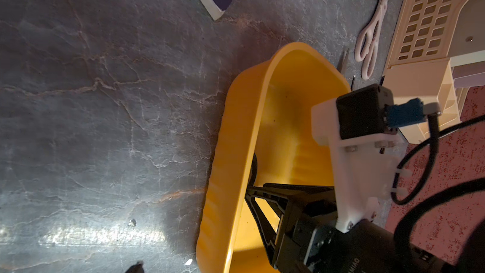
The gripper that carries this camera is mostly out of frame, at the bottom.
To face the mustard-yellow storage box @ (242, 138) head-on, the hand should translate 0.02 metres right and 0.03 metres up.
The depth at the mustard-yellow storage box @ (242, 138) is 0.16 metres.
